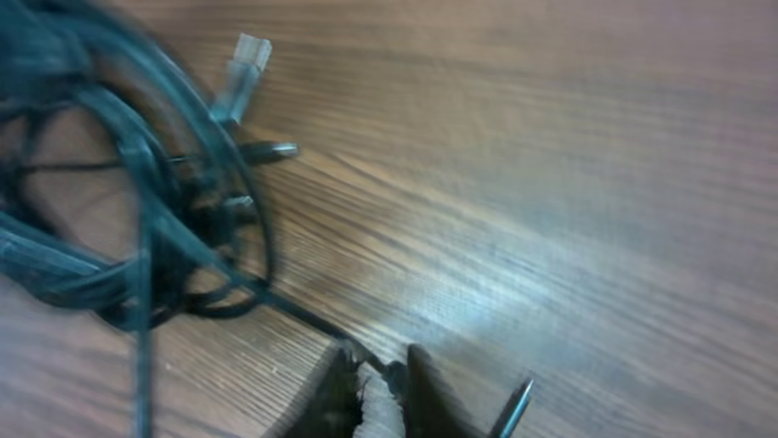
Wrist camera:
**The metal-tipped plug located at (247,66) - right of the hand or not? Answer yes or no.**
No

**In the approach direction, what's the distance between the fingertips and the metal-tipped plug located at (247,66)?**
Estimated 9.5 inches.

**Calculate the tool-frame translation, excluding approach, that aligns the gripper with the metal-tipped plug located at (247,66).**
Move the gripper 4.1 inches to the left and 2.0 inches up.

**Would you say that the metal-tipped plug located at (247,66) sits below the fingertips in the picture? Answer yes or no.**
No.

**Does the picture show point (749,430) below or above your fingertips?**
In the picture, point (749,430) is below the fingertips.

